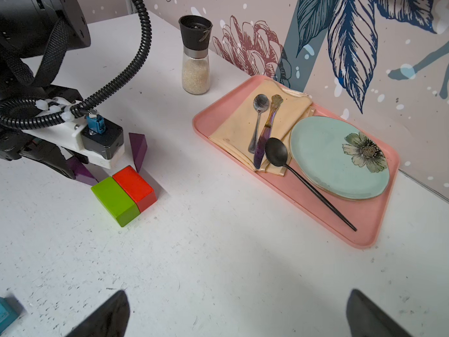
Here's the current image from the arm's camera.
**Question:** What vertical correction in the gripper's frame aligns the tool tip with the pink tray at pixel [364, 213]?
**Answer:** It's 0.134 metres down in the gripper's frame.

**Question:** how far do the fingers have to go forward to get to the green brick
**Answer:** 0.193 metres ahead.

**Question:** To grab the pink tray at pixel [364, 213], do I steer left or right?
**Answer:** Confirmed: right.

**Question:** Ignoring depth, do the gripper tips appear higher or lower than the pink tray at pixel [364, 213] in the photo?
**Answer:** The gripper tips are lower in the photo.

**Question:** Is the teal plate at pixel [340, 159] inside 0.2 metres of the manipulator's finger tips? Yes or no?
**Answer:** No

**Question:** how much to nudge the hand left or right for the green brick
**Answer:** 0.176 metres to the left.

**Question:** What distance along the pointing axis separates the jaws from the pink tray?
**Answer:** Roughly 0.253 metres.

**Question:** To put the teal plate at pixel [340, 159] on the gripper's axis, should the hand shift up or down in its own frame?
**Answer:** It's down in the gripper's frame.

